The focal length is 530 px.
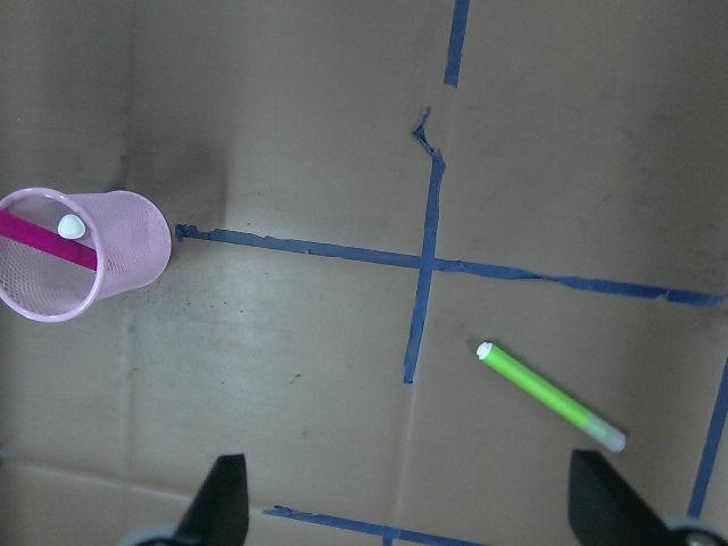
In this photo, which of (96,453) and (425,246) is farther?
(96,453)

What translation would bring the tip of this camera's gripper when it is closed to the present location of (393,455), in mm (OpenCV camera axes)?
(8, 97, 285)

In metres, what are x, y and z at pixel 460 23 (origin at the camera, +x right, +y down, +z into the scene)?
(0.065, -0.179, 0.381)

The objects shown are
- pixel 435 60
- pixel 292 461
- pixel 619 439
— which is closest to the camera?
pixel 435 60

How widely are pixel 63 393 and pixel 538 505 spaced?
42.8 cm

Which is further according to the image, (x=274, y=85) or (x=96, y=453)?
(x=96, y=453)

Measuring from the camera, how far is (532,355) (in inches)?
16.33

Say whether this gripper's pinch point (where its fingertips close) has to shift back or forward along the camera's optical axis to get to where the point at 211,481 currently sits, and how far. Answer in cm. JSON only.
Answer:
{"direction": "back", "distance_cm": 3.3}

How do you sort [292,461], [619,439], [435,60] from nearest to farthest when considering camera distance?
1. [435,60]
2. [619,439]
3. [292,461]

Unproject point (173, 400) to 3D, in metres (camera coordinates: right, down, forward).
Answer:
(-0.173, 0.115, 0.462)

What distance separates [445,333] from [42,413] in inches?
14.78

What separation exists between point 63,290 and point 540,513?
41.8cm

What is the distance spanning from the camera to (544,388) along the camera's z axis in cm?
40.9

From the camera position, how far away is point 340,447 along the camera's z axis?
0.45 meters

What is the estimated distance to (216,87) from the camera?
1.346 feet

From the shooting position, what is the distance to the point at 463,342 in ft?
1.38

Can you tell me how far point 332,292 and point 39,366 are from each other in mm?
281

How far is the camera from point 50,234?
1.212 ft

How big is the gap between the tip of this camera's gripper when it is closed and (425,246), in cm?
26.6

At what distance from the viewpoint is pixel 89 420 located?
1.563 feet

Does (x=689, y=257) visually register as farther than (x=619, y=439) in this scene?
No

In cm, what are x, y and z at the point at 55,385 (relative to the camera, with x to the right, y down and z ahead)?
(-28.5, 10.4, 47.5)

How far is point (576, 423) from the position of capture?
0.41m

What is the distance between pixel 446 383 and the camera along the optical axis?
42.8 centimetres

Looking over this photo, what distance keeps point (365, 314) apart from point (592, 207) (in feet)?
0.63

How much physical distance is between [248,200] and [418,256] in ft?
0.47

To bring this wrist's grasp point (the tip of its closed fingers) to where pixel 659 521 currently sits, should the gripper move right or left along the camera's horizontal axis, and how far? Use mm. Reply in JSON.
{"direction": "right", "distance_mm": 51}
